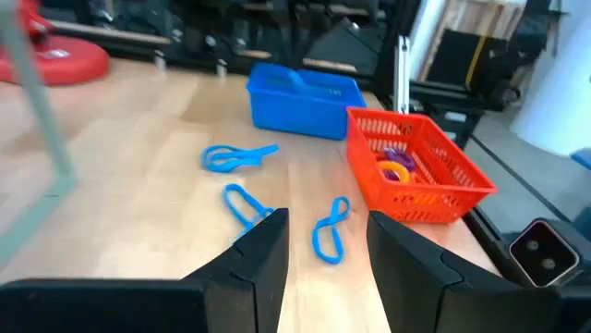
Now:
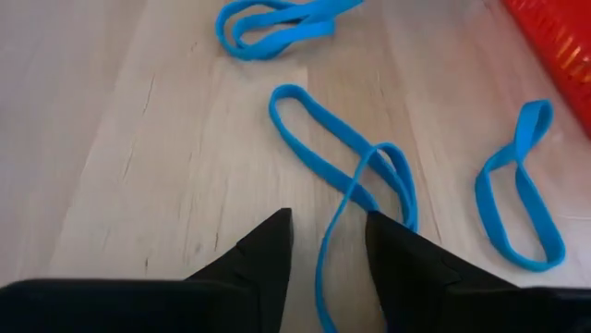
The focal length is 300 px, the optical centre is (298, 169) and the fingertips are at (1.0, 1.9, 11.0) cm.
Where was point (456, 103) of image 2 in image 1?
[310, 201]
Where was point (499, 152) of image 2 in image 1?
[323, 219]
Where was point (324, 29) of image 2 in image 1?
[256, 161]
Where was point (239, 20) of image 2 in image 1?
[214, 154]
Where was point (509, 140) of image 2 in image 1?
[330, 217]
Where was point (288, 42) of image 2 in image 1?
[237, 165]
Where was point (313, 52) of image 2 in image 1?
[248, 172]
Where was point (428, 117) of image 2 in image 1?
[298, 204]
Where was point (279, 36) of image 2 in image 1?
[232, 162]
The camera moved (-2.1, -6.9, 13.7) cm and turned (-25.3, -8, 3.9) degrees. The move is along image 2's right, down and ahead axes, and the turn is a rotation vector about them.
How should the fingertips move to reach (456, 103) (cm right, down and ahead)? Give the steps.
Same point in image 1: (310, 201)
Lens distortion: small
Corrected for the turn = (310, 201) rotated by (25.3, 8, -3.9) degrees = (352, 61)
Disparity in x = 352 - 456 = -104 px
Pixels from centre = 352 - 298 = 54 px
Depth = (focal length * move right - pixels from centre * move ahead) / disparity = (300 * (-2.1) - 54 * 13.7) / (-104) = (-630 - 739.8) / (-104) = -1369.8 / (-104) = 13.2 cm
Right of the camera = (x - centre x) * depth / focal length = (456 - 298) * 13.2 / 300 = 7.0 cm
Down from the camera = (y - centre y) * depth / focal length = (103 - 169) * 13.2 / 300 = -2.9 cm
From the fingertips = (right, down, depth) - fingertips = (7.0, -2.9, 13.2) - (1.0, 1.9, 11.0) = (6.0, -4.8, 2.2) cm
Is that point where the fingertips would close? no
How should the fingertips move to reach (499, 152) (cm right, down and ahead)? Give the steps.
Same point in image 1: (323, 219)
Lens distortion: small
Corrected for the turn = (323, 219) rotated by (25.3, 8, -3.9) degrees = (367, 80)
Disparity in x = 367 - 499 = -132 px
Pixels from centre = 367 - 298 = 69 px
Depth = (focal length * move right - pixels from centre * move ahead) / disparity = (300 * (-2.1) - 69 * 13.7) / (-132) = (-630 - 945.3) / (-132) = -1575.3 / (-132) = 11.9 cm
Right of the camera = (x - centre x) * depth / focal length = (499 - 298) * 11.9 / 300 = 8.0 cm
Down from the camera = (y - centre y) * depth / focal length = (152 - 169) * 11.9 / 300 = -0.7 cm
From the fingertips = (right, down, depth) - fingertips = (8.0, -0.7, 11.9) - (1.0, 1.9, 11.0) = (7.0, -2.6, 0.9) cm
Is that point where the fingertips would close? no
